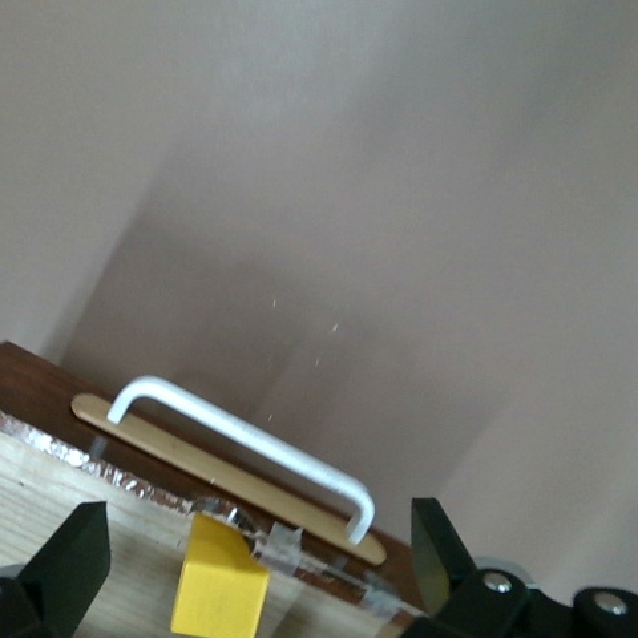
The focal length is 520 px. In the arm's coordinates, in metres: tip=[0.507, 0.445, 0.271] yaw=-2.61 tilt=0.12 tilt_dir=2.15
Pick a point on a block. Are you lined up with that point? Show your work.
Block: pixel (219, 597)
Spot straight below the gripper: (275, 317)
Offset right in the picture ≈ -0.031 m
Offset up in the picture ≈ -0.122 m
Picture right, in the arm's axes = (cos(yaw), sin(yaw)) = (cos(-2.61), sin(-2.61)) = (-0.862, -0.507)
Picture up, in the arm's axes = (-sin(yaw), cos(yaw)) = (0.507, -0.862)
Move = offset right × picture right + offset up × picture up = -0.031 × (-0.862, -0.507) + (-0.122) × (0.507, -0.862) = (-0.035, 0.121) m
Target = tip + move = (0.507, 0.445) + (-0.035, 0.121) = (0.472, 0.566) m
Length of the move = √((-0.035)² + 0.121²) = 0.126 m
Lined up (within 0.02 m)? 0.126 ≥ 0.02, so no
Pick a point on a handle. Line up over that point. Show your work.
Handle: pixel (251, 445)
Spot straight below the gripper: (275, 317)
Offset right in the picture ≈ -0.012 m
Offset up in the picture ≈ -0.040 m
Picture right, in the arm's axes = (cos(yaw), sin(yaw)) = (cos(-2.61), sin(-2.61)) = (-0.862, -0.507)
Picture up, in the arm's axes = (-sin(yaw), cos(yaw)) = (0.507, -0.862)
Move = offset right × picture right + offset up × picture up = -0.012 × (-0.862, -0.507) + (-0.040) × (0.507, -0.862) = (-0.010, 0.041) m
Target = tip + move = (0.507, 0.445) + (-0.010, 0.041) = (0.497, 0.486) m
Length of the move = √((-0.010)² + 0.041²) = 0.042 m
Lined up to begin with (within 0.02 m)? 0.042 ≥ 0.02, so no
